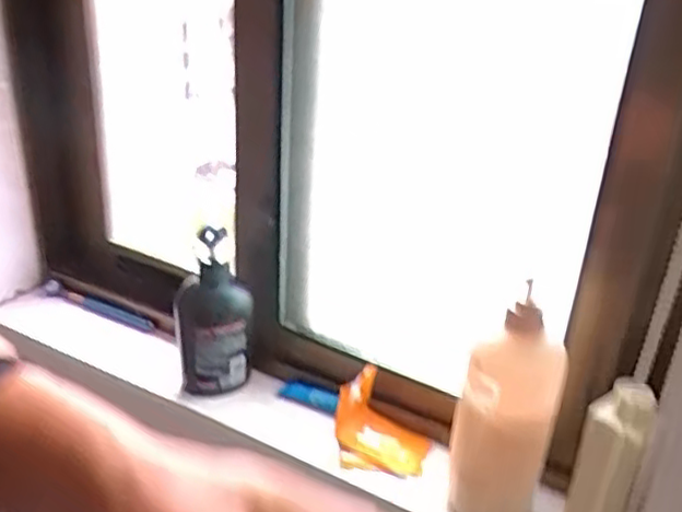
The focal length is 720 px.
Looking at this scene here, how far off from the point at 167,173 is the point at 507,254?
53.4 cm

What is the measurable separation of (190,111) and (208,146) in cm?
4.6

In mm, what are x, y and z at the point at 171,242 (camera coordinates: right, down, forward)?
(-230, -19, 975)

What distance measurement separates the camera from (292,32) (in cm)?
69.8

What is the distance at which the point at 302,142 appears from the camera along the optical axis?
723 millimetres

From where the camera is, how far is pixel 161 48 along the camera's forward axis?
0.85m

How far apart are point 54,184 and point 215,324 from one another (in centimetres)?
42.3

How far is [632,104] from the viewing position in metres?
0.63

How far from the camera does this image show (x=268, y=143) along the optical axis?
0.77m

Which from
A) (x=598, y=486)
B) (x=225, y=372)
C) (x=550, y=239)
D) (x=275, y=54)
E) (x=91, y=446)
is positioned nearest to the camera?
(x=91, y=446)

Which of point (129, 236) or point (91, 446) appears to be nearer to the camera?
point (91, 446)

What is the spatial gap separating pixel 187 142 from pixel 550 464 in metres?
0.56

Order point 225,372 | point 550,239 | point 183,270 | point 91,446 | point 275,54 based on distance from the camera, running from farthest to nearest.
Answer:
point 183,270 > point 225,372 > point 275,54 > point 550,239 > point 91,446

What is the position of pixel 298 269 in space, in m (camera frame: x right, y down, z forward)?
(-0.047, 0.015, 0.809)

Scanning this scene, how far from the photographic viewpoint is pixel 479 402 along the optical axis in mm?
631

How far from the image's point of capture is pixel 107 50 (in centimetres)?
92.8

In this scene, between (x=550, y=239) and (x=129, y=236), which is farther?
(x=129, y=236)

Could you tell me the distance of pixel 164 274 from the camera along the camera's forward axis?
1.00 meters

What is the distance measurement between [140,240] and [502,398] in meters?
0.59

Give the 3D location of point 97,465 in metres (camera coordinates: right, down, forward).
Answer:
(-0.108, 0.093, 0.320)

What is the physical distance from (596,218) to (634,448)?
0.21m

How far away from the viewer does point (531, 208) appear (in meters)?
0.48
